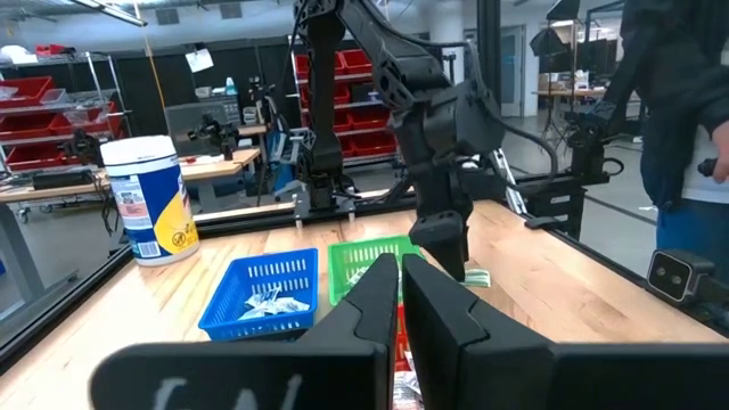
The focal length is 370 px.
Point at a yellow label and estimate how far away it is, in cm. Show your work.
Position in the image: (175, 229)
Edges: (165, 208), (185, 249)
Size in the image = √((185 − 165)² + (249 − 208)²) = 46 px
True size ≈ 7.8 cm
Distance = focal length × true size / size in the image = 370 × 7.8 / 46 = 62.7 cm
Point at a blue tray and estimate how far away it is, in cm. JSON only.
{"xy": [287, 269], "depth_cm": 47.9}
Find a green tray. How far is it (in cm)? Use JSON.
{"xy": [353, 255], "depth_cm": 49.1}
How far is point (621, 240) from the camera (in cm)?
220.6
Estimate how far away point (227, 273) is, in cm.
44.6
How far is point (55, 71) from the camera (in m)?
3.113
